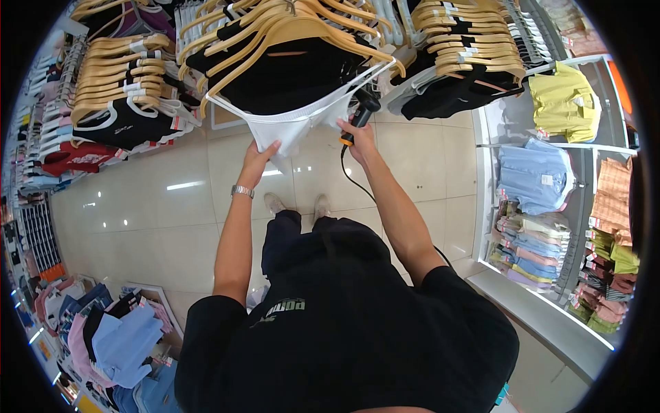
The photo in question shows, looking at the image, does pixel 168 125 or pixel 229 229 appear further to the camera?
pixel 168 125

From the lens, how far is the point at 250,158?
470 mm

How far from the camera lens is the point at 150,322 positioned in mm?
959

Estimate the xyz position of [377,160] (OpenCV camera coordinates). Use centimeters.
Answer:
(12.7, -10.5, 47.5)

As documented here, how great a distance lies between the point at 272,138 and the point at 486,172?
1646 millimetres

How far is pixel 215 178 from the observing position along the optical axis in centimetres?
122.8

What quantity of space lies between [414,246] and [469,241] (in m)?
1.557

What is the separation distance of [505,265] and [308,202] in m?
1.564

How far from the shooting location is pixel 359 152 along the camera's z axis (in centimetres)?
49.1

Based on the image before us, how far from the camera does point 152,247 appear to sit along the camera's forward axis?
1392 millimetres

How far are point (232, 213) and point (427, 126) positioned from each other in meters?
1.449

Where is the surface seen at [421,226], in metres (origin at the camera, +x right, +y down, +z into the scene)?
(0.204, 0.044, 0.403)

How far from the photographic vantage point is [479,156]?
132.3 centimetres

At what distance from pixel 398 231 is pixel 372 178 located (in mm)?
141

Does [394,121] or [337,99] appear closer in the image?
[337,99]

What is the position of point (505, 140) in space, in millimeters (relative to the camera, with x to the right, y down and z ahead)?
(1531, -541, 1203)

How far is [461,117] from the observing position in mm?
1320

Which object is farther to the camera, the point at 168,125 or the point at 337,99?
the point at 168,125

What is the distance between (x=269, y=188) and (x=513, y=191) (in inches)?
65.99

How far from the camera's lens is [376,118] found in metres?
1.300

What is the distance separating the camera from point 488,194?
1317mm

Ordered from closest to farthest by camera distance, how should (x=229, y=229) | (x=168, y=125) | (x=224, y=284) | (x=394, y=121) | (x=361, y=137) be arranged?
1. (x=224, y=284)
2. (x=229, y=229)
3. (x=361, y=137)
4. (x=168, y=125)
5. (x=394, y=121)

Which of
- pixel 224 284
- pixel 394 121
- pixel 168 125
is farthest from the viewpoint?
pixel 394 121
